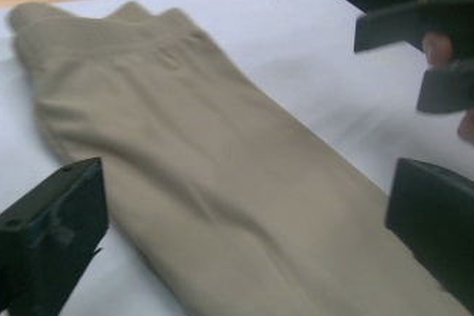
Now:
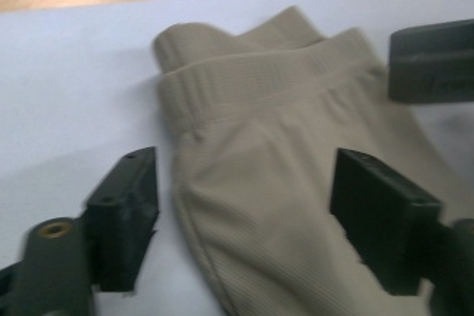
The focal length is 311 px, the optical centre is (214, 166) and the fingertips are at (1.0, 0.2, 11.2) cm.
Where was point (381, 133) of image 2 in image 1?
[211, 75]
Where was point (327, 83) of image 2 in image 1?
[157, 44]
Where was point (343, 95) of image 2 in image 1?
[171, 51]
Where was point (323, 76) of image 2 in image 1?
[153, 39]
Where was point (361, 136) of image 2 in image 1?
[193, 77]
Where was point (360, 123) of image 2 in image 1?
[188, 68]
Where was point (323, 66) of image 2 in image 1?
[152, 33]
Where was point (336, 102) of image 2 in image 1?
[166, 55]
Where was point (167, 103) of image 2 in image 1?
[20, 53]
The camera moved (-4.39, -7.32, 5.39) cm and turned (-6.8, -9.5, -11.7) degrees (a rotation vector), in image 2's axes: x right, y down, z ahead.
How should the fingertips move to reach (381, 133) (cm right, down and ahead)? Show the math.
Match in image 1: (211, 75)
Lens distortion: small
Corrected for the turn = (211, 75) rotated by (6.8, 9.5, 11.7) degrees = (287, 38)
Disparity in y = 38 − 133 = -95 px
Pixels from centre = 38 − 166 = -128 px
Depth = (focal length × move down − pixels from centre × move ahead) / disparity = (311 × (-7.32) − (-128) × 5.39) / (-95) = (-2276.52 − (-689.92)) / (-95) = -1586.6 / (-95) = 16.7 cm
Right of the camera = (x − centre x) × depth / focal length = (381 − 214) × 16.7 / 311 = 9.0 cm
Down from the camera = (y − centre y) × depth / focal length = (133 − 166) × 16.7 / 311 = -1.8 cm
Offset = (right, down, depth) − fingertips = (9.0, -1.8, 16.7) − (1.0, 0.2, 11.2) = (8.0, -2.0, 5.5) cm
Between the fingers? no
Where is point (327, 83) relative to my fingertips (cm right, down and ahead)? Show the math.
Match in image 1: (157, 44)
Lens distortion: small
Corrected for the turn = (157, 44) rotated by (6.8, 9.5, 11.7) degrees = (238, -4)
Disparity in x = 238 − 327 = -89 px
Pixels from centre = 238 − 214 = 24 px
Depth = (focal length × move right − pixels from centre × move ahead) / disparity = (311 × (-4.39) − 24 × 5.39) / (-89) = (-1365.29 − 129.36) / (-89) = -1494.65 / (-89) = 16.8 cm
Right of the camera = (x − centre x) × depth / focal length = (327 − 214) × 16.8 / 311 = 6.1 cm
Down from the camera = (y − centre y) × depth / focal length = (83 − 166) × 16.8 / 311 = -4.5 cm
Offset = (right, down, depth) − fingertips = (6.1, -4.5, 16.8) − (1.0, 0.2, 11.2) = (5.1, -4.7, 5.6) cm
Between the fingers? no
